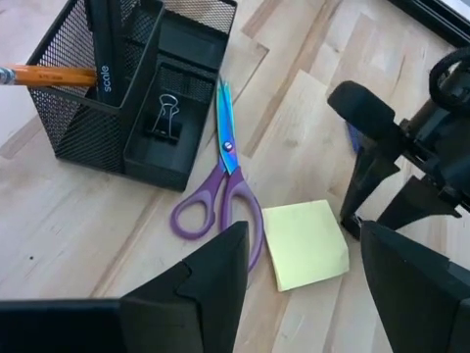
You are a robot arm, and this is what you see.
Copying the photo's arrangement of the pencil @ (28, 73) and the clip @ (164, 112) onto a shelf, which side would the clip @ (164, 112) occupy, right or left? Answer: right
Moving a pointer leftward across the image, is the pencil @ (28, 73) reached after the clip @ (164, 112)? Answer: yes
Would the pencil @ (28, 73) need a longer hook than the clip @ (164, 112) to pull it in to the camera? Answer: no
